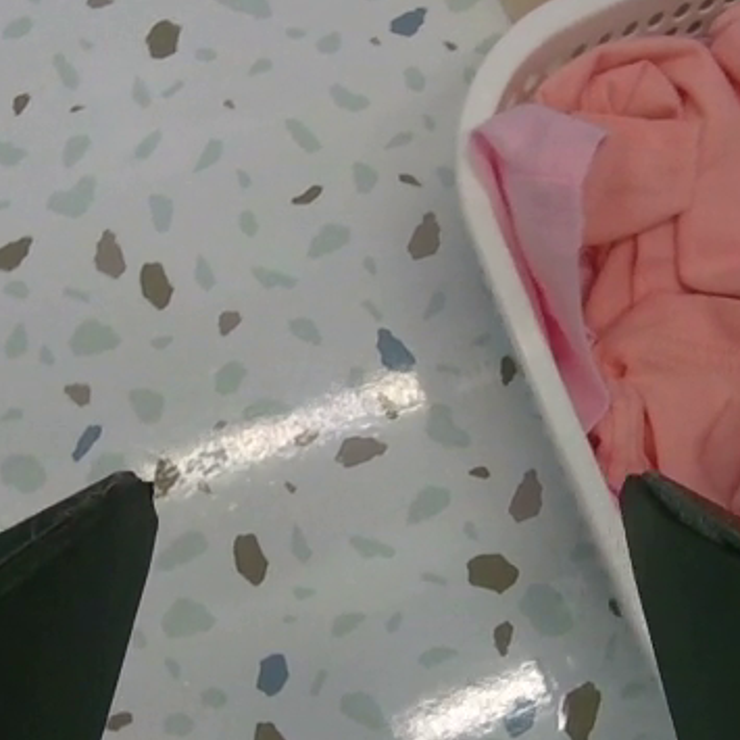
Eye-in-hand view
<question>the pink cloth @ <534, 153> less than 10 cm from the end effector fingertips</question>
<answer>no</answer>
